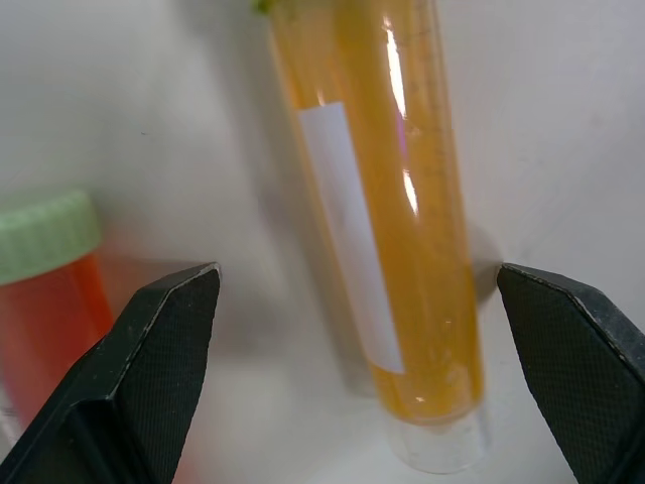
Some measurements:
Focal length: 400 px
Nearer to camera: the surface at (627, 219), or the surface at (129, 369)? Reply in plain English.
Out of the surface at (627, 219) and the surface at (129, 369), closest to the camera is the surface at (129, 369).
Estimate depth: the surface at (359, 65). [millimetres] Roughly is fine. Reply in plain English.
Measured from the camera, the surface at (359, 65) is 70mm away.
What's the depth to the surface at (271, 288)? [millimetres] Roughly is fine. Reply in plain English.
Along the camera's viewing axis, the surface at (271, 288) is 108mm out.
